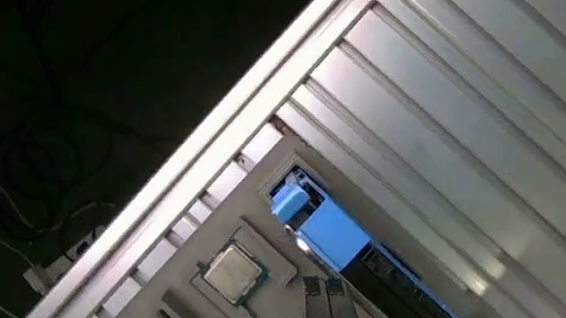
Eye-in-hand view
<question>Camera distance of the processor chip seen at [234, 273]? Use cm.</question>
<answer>34.3 cm</answer>
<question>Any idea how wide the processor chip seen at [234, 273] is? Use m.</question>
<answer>0.035 m</answer>
